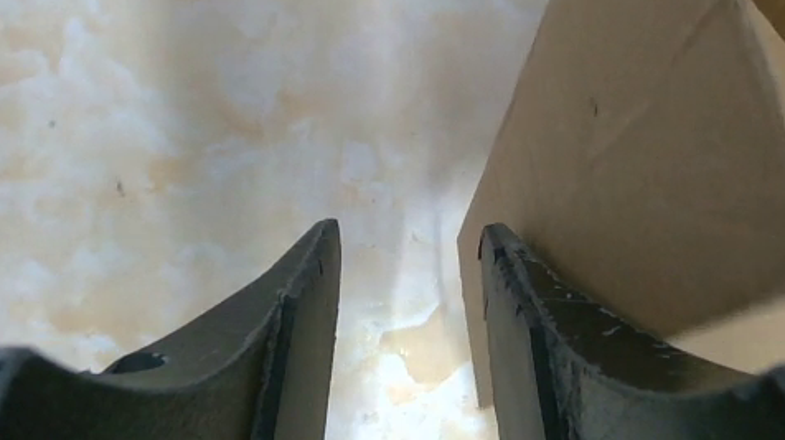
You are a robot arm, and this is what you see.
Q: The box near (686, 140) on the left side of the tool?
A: No
